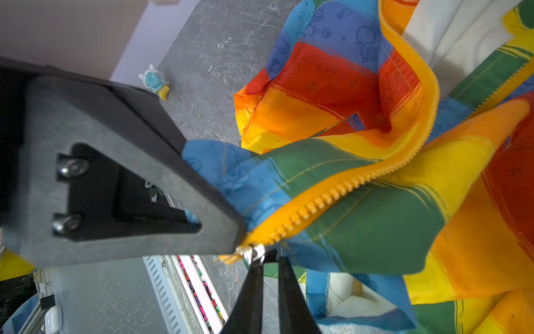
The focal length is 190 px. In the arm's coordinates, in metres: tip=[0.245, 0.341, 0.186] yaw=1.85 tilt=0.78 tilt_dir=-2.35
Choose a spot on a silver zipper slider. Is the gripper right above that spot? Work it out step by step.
Silver zipper slider: at (254, 254)
Going straight down, the gripper lands at: (324, 226)
Gap right in the picture ≈ 0.004 m
Gap up in the picture ≈ 0.011 m (measured in the arm's xy plane; from this camera angle, the point appears below the landing spot)
Picture right, in the arm's axes = (cos(yaw), sin(yaw)) = (cos(1.85), sin(1.85)) = (-0.276, 0.961)
Picture up, in the arm's axes = (-sin(yaw), cos(yaw)) = (-0.961, -0.276)
Move = gap right * picture right + gap up * picture up = 0.004 * (-0.276, 0.961) + 0.011 * (-0.961, -0.276) = (-0.012, 0.001) m
Target = tip + move = (0.245, 0.341) + (-0.012, 0.001) = (0.233, 0.342) m
Distance to move = sqrt((-0.012)^2 + 0.001^2) = 0.012 m
Lined up (within 0.02 m)? 0.012 < 0.02, so yes
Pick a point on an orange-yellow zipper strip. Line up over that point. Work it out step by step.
Orange-yellow zipper strip: at (346, 185)
Going straight down, the gripper lands at: (324, 226)
Gap right in the picture ≈ 0.041 m
Gap up in the picture ≈ 0.036 m
Picture right, in the arm's axes = (cos(yaw), sin(yaw)) = (cos(1.85), sin(1.85)) = (-0.276, 0.961)
Picture up, in the arm's axes = (-sin(yaw), cos(yaw)) = (-0.961, -0.276)
Move = gap right * picture right + gap up * picture up = 0.041 * (-0.276, 0.961) + 0.036 * (-0.961, -0.276) = (-0.046, 0.029) m
Target = tip + move = (0.245, 0.341) + (-0.046, 0.029) = (0.199, 0.370) m
Distance to move = sqrt((-0.046)^2 + 0.029^2) = 0.054 m
Lined up before the move (within 0.02 m)? 0.054 >= 0.02, so no
